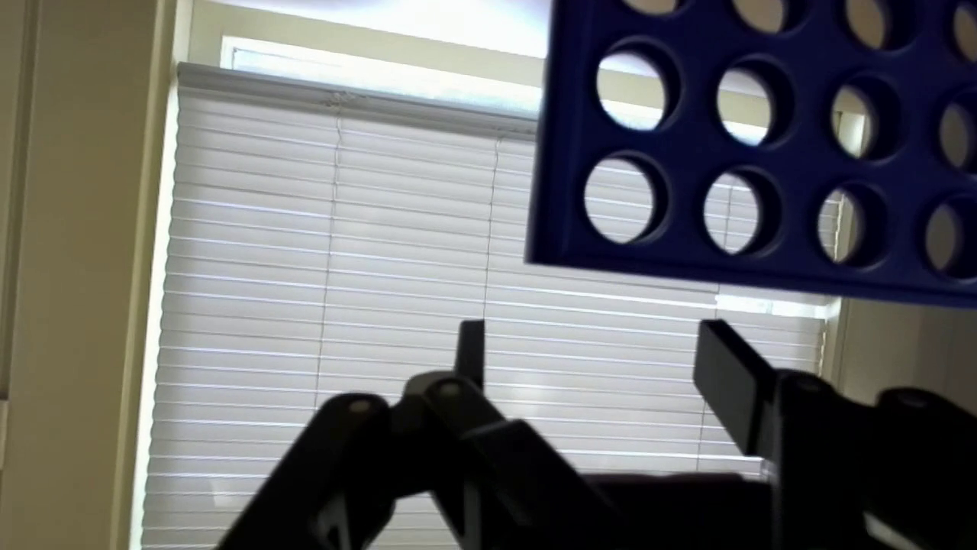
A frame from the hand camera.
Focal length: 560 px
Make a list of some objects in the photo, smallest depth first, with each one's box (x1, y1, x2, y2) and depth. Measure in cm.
- blue connect four grid: [526, 0, 977, 307]; 16.7 cm
- white window blind: [141, 67, 823, 550]; 66.5 cm

